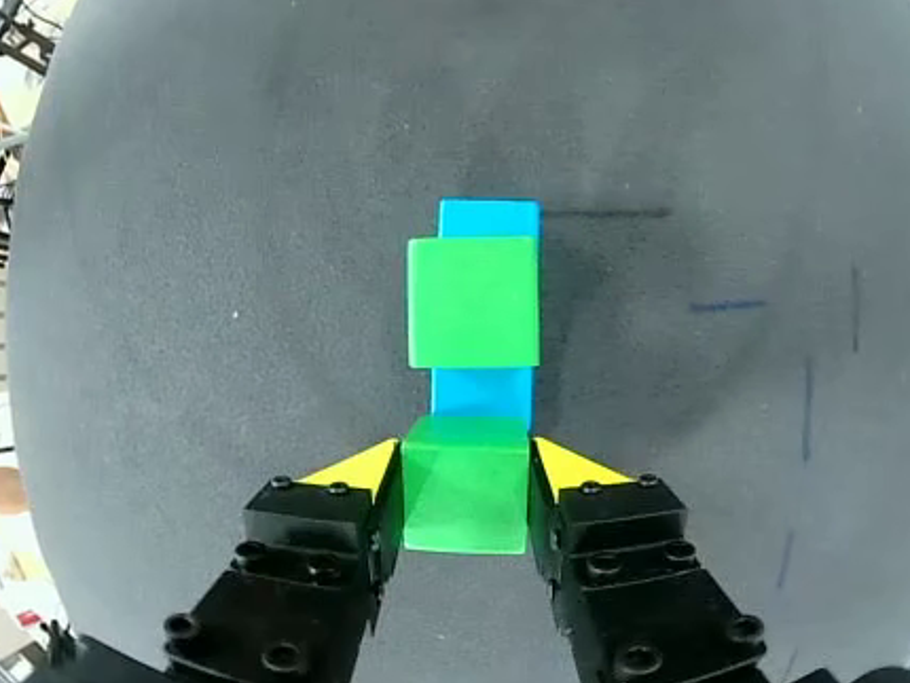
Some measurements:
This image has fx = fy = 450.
Not the length, the width: how wide is the green cube located at (470, 286) in cm? The physical width of the green cube located at (470, 286) comes out to 2.9 cm.
What's the distance to the green cube located at (470, 286) from the camera position in cm? The distance between the lens and the green cube located at (470, 286) is 10.1 cm.
